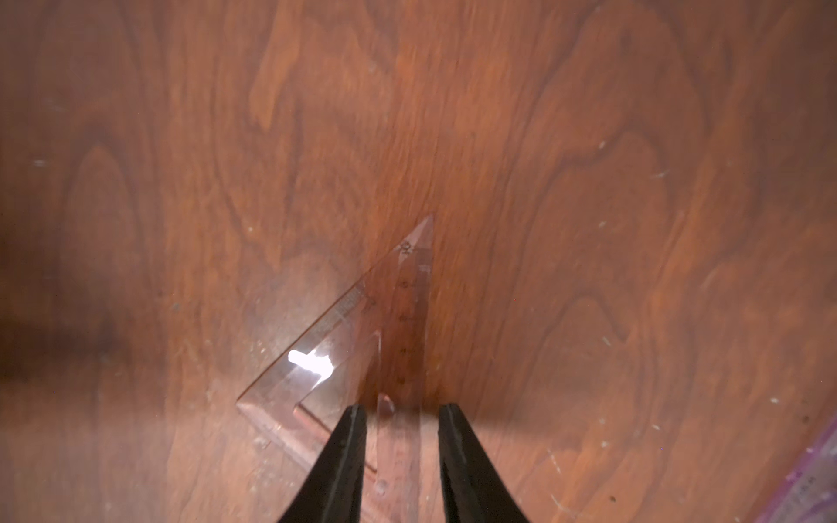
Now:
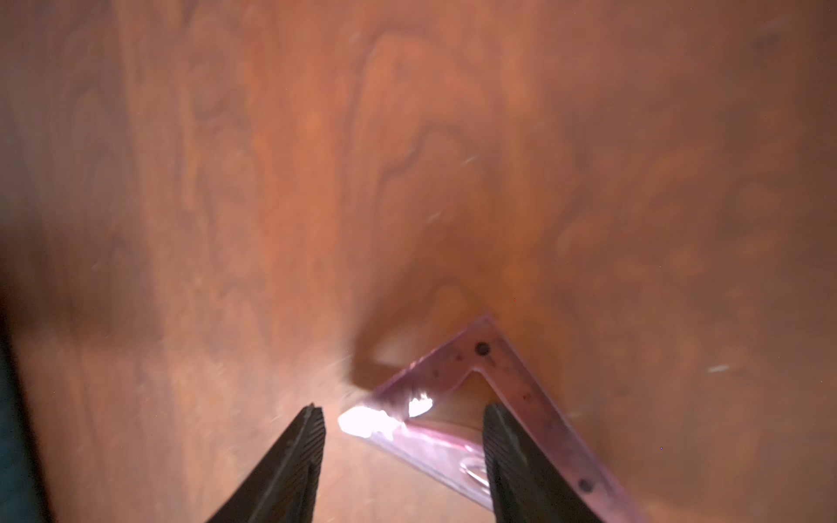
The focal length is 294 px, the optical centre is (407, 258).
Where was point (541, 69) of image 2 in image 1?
[760, 106]
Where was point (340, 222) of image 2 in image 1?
[491, 203]
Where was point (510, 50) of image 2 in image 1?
[741, 74]
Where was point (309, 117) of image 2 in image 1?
[492, 58]
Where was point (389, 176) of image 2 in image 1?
[569, 166]
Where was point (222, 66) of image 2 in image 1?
out of view
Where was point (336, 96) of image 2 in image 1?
[537, 45]
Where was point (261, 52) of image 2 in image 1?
out of view
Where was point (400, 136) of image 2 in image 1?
[597, 124]
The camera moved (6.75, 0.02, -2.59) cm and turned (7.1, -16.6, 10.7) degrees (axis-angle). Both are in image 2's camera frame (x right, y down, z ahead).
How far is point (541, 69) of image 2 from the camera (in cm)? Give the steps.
Match in image 1: (760, 106)
Lens distortion: small, but non-square pixels can throw off triangulation
Estimated depth ≈ 7.9 cm
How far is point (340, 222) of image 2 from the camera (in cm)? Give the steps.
Match in image 1: (491, 203)
Lens distortion: small
With the camera's turn undone = (491, 203) rotated by (-7.1, 16.6, -10.7) degrees = (581, 211)
Parallax in x = 581 - 340 = 241 px
Pixels from centre = 581 - 407 = 174 px
Depth = (focal length · move right - pixels from centre · move ahead) / parallax = (294 · 6.75 - 174 · (-2.59)) / 241 = (1984.5 - (-450.66)) / 241 = 2435.16 / 241 = 10.1 cm
